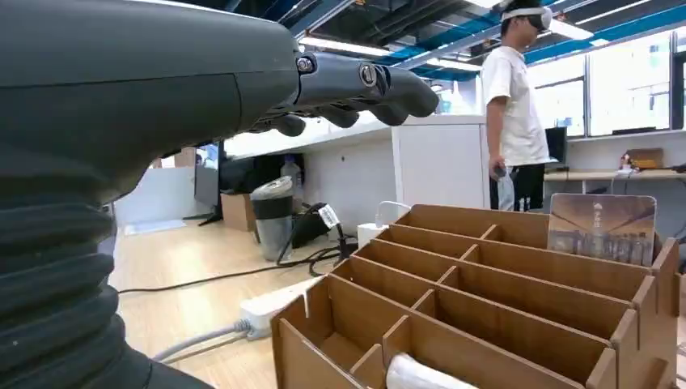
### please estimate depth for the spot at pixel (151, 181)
1.53 meters.

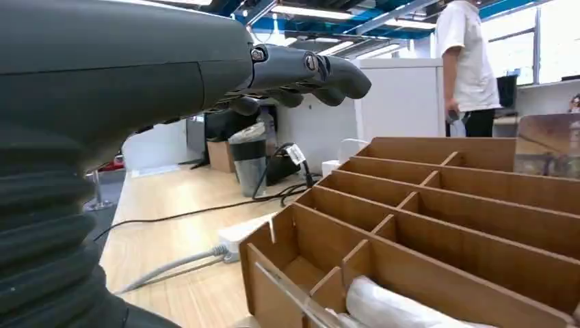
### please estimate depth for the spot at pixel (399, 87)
0.50 meters.

